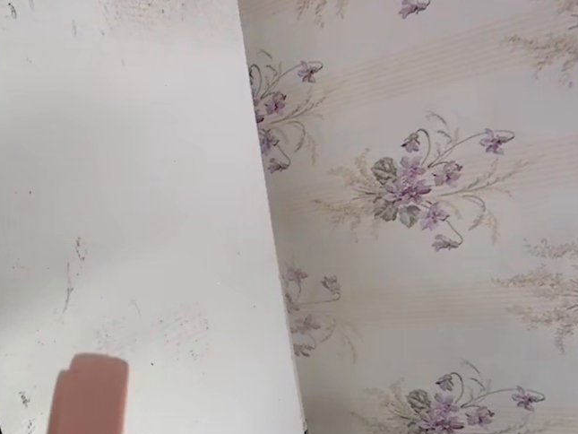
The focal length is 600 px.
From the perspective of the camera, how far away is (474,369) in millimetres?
696

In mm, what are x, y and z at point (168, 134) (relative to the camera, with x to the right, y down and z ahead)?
(-96, -62, 489)

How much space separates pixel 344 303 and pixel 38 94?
0.456 metres

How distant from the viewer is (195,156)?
52.4 centimetres

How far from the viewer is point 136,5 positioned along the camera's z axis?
469mm

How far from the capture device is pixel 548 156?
64.2 cm

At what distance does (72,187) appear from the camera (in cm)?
38.2

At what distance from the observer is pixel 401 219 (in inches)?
27.38

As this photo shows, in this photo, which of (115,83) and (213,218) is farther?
(213,218)

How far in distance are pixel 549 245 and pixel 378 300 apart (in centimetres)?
15.7

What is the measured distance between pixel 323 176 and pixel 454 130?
0.129 meters

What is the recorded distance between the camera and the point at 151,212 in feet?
1.506

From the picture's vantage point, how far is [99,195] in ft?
1.327

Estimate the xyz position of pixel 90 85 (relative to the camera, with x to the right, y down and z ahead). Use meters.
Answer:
(-0.135, -0.087, 0.410)

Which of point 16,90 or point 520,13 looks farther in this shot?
point 520,13

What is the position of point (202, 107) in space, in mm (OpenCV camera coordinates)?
(-77, -90, 542)

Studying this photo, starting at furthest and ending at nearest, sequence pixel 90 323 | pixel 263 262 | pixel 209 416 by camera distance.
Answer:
pixel 263 262 > pixel 209 416 > pixel 90 323

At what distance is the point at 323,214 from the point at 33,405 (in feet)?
1.458

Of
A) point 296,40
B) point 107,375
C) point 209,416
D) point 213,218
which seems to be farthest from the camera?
point 296,40

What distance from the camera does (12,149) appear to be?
337 millimetres

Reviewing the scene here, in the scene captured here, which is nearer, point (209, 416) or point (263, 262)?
point (209, 416)

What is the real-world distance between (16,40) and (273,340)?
0.376 meters

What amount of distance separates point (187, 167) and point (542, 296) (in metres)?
0.358
